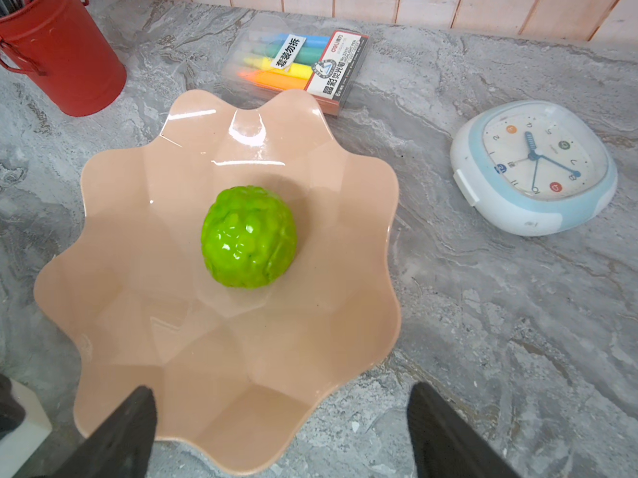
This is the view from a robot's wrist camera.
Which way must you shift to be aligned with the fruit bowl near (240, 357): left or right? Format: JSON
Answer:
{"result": "left"}
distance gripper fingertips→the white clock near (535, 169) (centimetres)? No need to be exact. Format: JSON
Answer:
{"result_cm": 25}
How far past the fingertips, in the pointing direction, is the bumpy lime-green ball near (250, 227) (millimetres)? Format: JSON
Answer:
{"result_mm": 123}
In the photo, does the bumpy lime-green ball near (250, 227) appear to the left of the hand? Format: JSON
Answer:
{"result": true}
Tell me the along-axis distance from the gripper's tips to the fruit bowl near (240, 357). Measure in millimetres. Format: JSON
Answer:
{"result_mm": 104}
